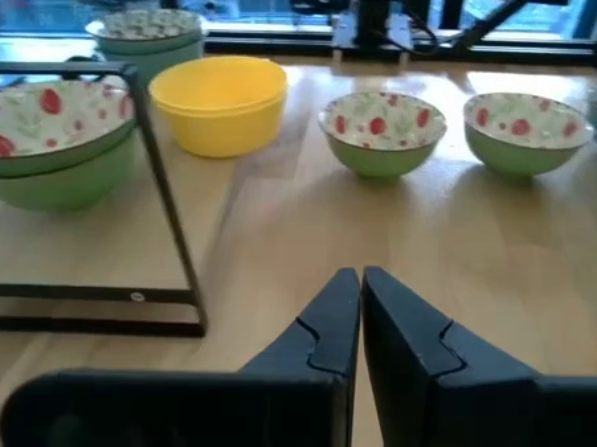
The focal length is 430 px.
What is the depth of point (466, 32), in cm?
66.7
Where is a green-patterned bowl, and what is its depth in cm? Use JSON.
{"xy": [527, 131], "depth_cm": 44.9}
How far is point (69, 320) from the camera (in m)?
0.279
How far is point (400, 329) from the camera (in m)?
0.070
